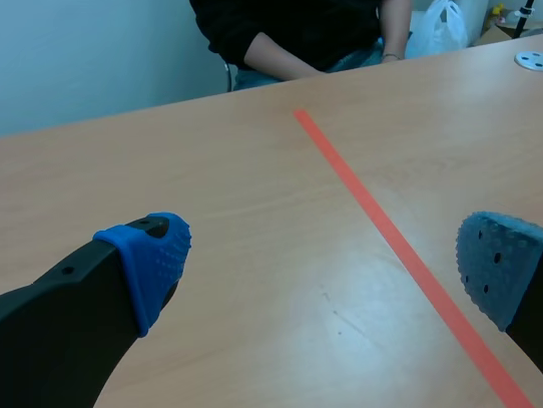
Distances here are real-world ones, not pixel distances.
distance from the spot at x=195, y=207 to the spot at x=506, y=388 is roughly 348 millimetres
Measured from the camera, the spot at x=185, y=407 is 302 millimetres away.
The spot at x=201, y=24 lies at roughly 900 millimetres from the camera.
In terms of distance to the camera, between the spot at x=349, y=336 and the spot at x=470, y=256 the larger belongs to the spot at x=349, y=336.
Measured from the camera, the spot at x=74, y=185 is 495 millimetres away.
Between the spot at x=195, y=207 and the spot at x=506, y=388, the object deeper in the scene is the spot at x=195, y=207.
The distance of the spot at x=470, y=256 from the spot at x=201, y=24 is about 920 millimetres.
